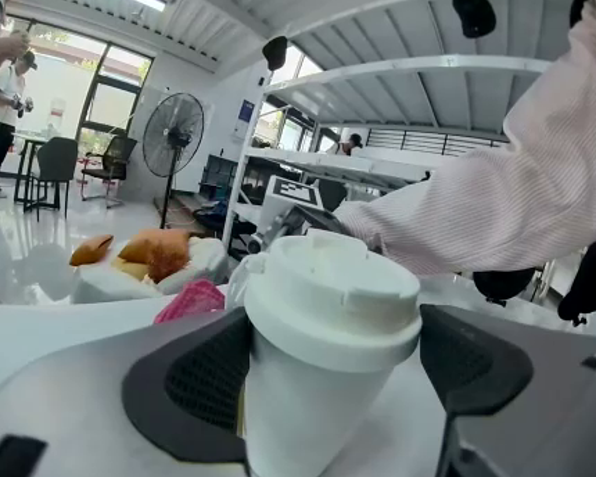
Q1. Is the cup at [325, 363] less than 4 cm out from the lens? Write 1 for yes and 0 for no.
A1. 0

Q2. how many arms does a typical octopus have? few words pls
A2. Eight arms

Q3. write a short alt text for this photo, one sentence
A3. Wide-angle gripper view of a white lidded cup in a bright indoor workspace.

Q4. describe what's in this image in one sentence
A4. A gripper with dark fingers holds a white lidded cup over a white surface in a bright room with a standing fan, chairs, white metal racks and a few people in view.

Q5. What is the depth value of pixel [358, 225]?
A5. 24.8 cm.

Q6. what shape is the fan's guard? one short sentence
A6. The fan's guard is round.

